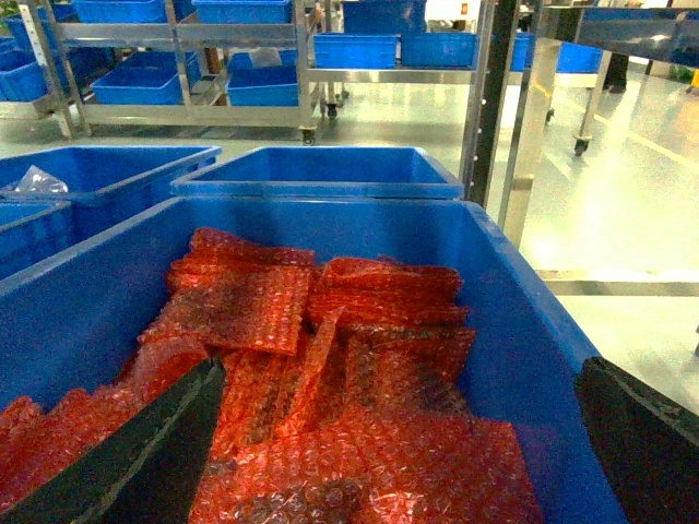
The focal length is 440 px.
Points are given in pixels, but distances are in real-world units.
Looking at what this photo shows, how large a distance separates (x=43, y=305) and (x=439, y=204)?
14.88 inches

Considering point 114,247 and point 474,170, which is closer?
point 114,247

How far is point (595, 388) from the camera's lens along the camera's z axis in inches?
3.67

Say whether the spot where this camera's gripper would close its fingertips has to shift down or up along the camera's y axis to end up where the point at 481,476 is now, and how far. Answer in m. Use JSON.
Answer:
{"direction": "down", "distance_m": 0.083}

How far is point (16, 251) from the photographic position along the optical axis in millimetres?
416

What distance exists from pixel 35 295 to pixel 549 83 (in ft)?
2.369

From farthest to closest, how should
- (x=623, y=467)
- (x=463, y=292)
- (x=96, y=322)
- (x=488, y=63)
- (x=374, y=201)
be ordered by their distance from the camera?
(x=488, y=63)
(x=374, y=201)
(x=463, y=292)
(x=96, y=322)
(x=623, y=467)

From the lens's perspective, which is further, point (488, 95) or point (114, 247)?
point (488, 95)

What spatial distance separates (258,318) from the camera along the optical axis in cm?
37.9

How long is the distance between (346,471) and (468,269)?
0.859 feet

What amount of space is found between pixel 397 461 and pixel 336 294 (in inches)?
8.33

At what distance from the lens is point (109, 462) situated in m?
0.066

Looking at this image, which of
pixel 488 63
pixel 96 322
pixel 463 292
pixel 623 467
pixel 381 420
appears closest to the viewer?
pixel 623 467

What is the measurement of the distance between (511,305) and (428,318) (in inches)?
4.81

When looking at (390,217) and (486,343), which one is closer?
(486,343)

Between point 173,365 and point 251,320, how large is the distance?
0.268 ft

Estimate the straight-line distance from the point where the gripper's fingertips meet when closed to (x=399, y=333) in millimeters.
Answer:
302

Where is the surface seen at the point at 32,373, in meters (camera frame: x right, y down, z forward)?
(-0.209, 0.067, 0.285)

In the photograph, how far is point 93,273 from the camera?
0.346 metres

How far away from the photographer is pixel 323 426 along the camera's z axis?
271 millimetres

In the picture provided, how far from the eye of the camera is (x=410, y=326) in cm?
40.5

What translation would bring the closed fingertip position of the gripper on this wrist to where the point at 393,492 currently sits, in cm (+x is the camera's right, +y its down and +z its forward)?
(1.0, 8.3, 10.8)

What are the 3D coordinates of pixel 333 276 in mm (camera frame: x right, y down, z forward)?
(-20, 5, 416)

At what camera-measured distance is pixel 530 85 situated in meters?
0.680

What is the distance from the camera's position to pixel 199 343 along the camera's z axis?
342mm

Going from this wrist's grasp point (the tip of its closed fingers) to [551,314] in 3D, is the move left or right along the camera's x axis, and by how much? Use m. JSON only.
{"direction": "right", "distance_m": 0.101}

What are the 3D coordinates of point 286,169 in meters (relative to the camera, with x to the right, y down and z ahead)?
(-0.148, -0.221, 0.950)
